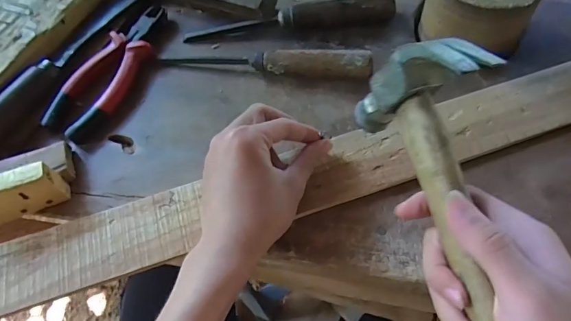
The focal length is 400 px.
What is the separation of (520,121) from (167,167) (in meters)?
0.33

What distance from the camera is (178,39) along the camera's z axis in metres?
0.46

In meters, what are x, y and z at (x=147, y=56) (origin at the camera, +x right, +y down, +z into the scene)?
(-0.151, -0.114, 0.435)

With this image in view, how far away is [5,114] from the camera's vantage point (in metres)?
0.39

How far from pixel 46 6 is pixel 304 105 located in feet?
1.04

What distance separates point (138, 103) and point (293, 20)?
0.19 meters

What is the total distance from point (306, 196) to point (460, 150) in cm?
14.3

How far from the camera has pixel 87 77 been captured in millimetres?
425

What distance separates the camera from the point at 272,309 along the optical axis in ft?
3.31

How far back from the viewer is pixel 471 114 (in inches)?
14.60

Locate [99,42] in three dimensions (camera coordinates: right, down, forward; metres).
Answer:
(-0.211, -0.134, 0.452)

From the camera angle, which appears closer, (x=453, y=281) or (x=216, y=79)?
(x=453, y=281)

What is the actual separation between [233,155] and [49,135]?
9.43 inches

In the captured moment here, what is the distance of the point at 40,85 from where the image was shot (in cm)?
41.4

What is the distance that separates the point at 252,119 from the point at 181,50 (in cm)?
17.3

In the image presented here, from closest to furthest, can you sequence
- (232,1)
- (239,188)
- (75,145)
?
(239,188)
(75,145)
(232,1)

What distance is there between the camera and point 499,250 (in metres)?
0.20

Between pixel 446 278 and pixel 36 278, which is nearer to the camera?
pixel 446 278

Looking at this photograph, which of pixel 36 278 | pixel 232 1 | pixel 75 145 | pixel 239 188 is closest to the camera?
pixel 239 188

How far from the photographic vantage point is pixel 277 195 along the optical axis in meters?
0.30

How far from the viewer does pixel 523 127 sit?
1.178 feet

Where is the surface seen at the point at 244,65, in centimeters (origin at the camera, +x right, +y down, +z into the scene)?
(-4.4, -10.3, 43.0)
